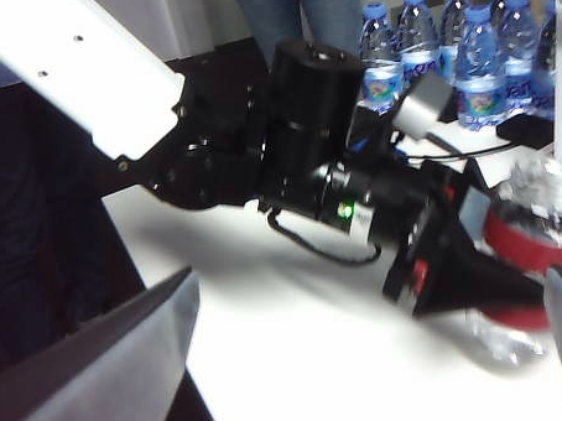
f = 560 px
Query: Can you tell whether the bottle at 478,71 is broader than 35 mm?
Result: yes
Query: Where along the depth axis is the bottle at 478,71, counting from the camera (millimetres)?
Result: 758
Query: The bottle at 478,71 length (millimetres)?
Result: 162
